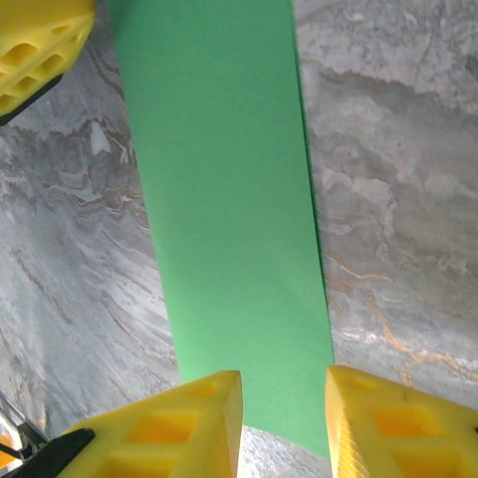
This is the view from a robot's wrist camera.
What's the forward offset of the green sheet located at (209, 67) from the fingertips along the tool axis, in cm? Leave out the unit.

8.9

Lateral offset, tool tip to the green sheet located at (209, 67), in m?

left 0.027

